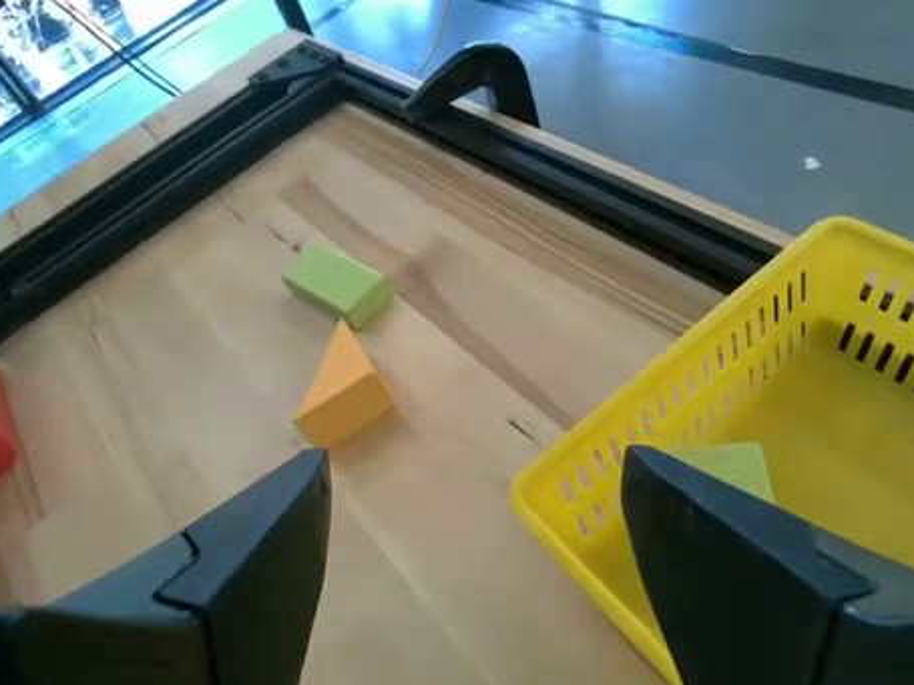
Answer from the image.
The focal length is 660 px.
forward reach from the jaw tips to the orange wedge (metres) ... 0.171
the yellow bin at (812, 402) L-R distance from jaws (metres; use signs: + is right) ... 0.136
lateral correction for the orange wedge (metres; use signs: + is right) ... -0.045
camera-to-yellow bin distance (metres) ... 0.245
